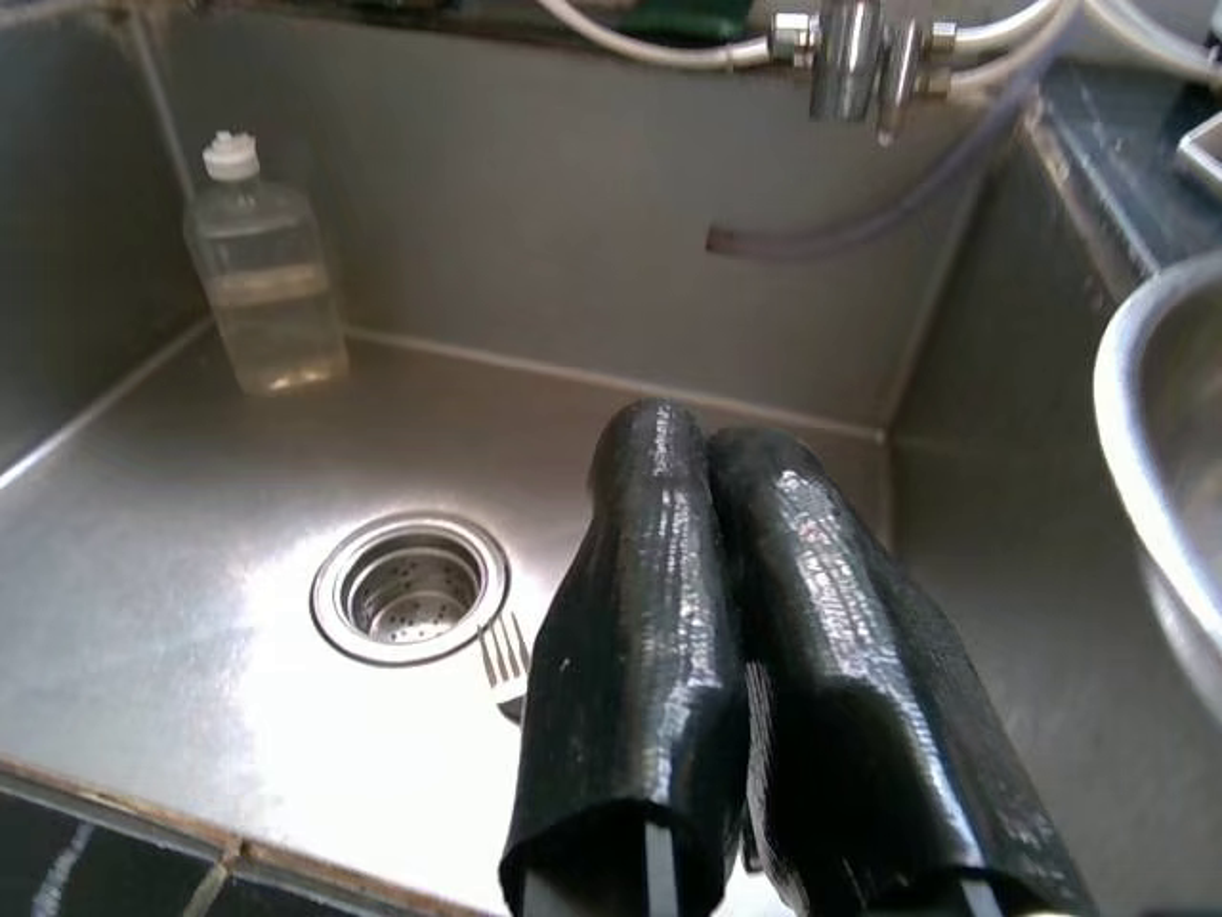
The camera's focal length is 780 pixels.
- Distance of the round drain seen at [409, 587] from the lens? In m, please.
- roughly 0.434 meters
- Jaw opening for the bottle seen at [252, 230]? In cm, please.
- roughly 7.8 centimeters
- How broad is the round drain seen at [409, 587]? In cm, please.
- roughly 10.3 centimeters
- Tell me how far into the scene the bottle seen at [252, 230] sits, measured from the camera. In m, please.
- roughly 0.466 meters
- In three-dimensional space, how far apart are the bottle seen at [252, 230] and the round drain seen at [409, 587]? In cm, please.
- roughly 23.6 centimeters
